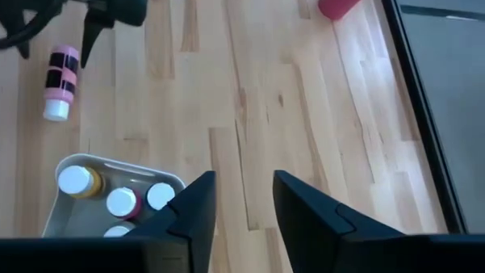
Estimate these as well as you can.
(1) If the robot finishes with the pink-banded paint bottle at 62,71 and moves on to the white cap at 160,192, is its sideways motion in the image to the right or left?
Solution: Right.
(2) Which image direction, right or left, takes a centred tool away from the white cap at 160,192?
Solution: Right.
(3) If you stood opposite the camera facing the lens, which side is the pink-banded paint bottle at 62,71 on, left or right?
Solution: Right.
